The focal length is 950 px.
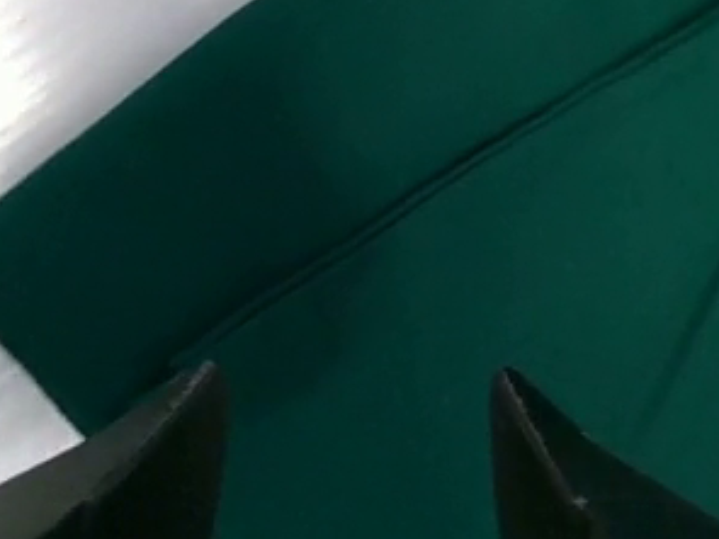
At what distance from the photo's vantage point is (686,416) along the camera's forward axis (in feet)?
0.80

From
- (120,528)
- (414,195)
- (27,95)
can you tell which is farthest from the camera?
(414,195)

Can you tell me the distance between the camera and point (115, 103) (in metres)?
0.20

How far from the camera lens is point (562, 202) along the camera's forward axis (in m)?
0.22

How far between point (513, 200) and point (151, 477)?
0.13m

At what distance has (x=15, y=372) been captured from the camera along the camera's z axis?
0.656 ft

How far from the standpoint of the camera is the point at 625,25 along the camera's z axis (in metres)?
0.22

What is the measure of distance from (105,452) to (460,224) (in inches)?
4.93

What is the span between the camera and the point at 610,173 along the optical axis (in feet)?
0.73

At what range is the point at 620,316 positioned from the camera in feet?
0.76

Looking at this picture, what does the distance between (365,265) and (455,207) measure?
2.4cm

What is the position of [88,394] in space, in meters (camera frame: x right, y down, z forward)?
(-0.057, 0.027, 0.203)

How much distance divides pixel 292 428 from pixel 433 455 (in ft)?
0.12

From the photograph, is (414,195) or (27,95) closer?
(27,95)

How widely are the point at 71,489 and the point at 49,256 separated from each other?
0.11m

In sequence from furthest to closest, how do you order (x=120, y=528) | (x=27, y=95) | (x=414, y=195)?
(x=414, y=195) > (x=27, y=95) > (x=120, y=528)

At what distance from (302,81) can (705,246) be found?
11.0 cm

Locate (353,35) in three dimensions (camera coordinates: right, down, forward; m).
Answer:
(-0.001, -0.050, 0.202)

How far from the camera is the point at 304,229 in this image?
20.7cm

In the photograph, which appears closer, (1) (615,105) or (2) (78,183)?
(2) (78,183)

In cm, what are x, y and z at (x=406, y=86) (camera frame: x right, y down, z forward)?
(1.0, -4.0, 20.7)

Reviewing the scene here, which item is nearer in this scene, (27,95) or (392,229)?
(27,95)

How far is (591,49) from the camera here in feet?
0.71
